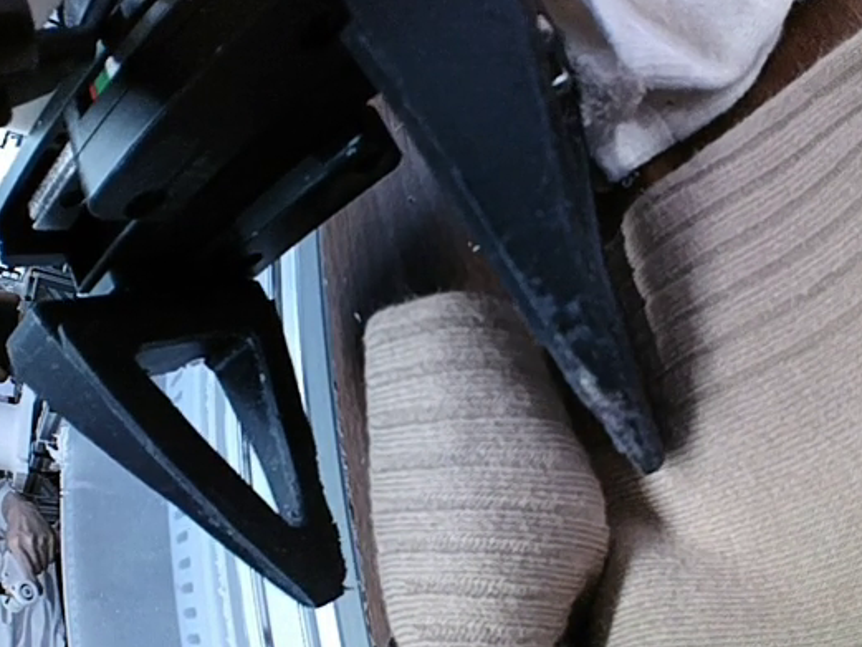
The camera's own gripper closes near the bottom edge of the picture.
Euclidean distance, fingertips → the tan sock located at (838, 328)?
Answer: The gap is 78 mm.
